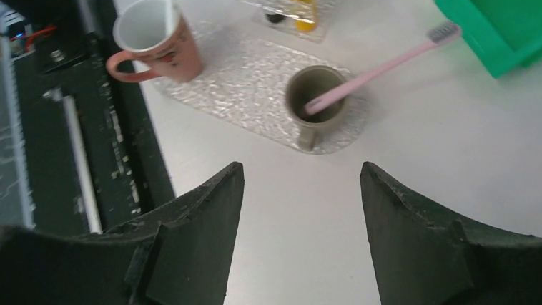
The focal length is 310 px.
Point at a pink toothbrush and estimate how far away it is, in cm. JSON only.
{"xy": [445, 33], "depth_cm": 22.7}
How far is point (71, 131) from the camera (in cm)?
38.0
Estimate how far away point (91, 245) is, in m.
0.042
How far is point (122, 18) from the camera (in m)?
0.318
